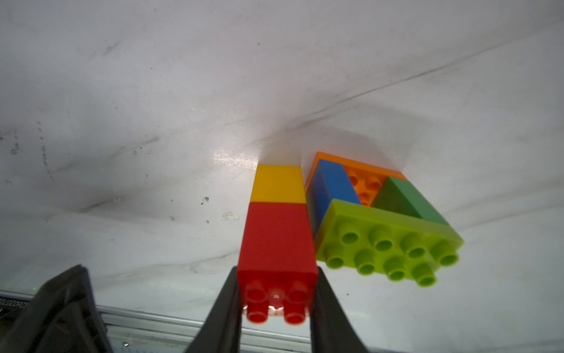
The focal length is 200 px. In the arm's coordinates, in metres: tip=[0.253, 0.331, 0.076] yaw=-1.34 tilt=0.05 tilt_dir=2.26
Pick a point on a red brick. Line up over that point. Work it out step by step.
Red brick: pixel (276, 244)
Going straight down, the gripper lands at: (276, 281)
Error right in the image: about -0.001 m
Error up in the image: about 0.024 m
Image right, in the arm's axes = (cos(yaw), sin(yaw)) = (cos(-1.34), sin(-1.34)) = (0.229, -0.973)
Image up, in the arm's axes = (-sin(yaw), cos(yaw)) = (0.973, 0.229)
Move = error right * image right + error up * image up = -0.001 * (0.229, -0.973) + 0.024 * (0.973, 0.229) = (0.023, 0.006) m
New position = tip + move = (0.253, 0.331) + (0.023, 0.006) = (0.276, 0.337) m
Length of the move = sqrt(0.023^2 + 0.006^2) = 0.024 m
Lined up before the move (within 0.02 m)? 0.024 >= 0.02, so no
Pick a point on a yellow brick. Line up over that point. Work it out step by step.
Yellow brick: pixel (278, 183)
Going straight down, the gripper lands at: (276, 281)
Error right in the image: about -0.001 m
Error up in the image: about 0.025 m
Image right, in the arm's axes = (cos(yaw), sin(yaw)) = (cos(-1.34), sin(-1.34)) = (0.229, -0.973)
Image up, in the arm's axes = (-sin(yaw), cos(yaw)) = (0.973, 0.229)
Move = error right * image right + error up * image up = -0.001 * (0.229, -0.973) + 0.025 * (0.973, 0.229) = (0.024, 0.007) m
New position = tip + move = (0.253, 0.331) + (0.024, 0.007) = (0.277, 0.338) m
Length of the move = sqrt(0.024^2 + 0.007^2) = 0.025 m
Lined up before the move (within 0.02 m)? 0.025 >= 0.02, so no
